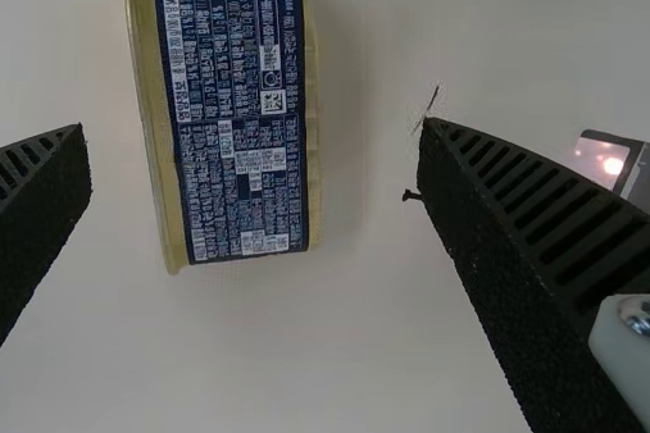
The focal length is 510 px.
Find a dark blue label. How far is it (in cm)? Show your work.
Position in the image: (230, 21)
Opposite edges: (171, 116), (304, 109)
Apparent size = √((304 − 171)² + (116 − 109)²) = 133 px
Actual size ≈ 3.8 cm
Distance = focal length × actual size ÷ apparent size = 510 × 3.8 ÷ 133 = 14.6 cm
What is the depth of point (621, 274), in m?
0.069
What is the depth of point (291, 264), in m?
0.228
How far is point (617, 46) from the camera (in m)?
0.203
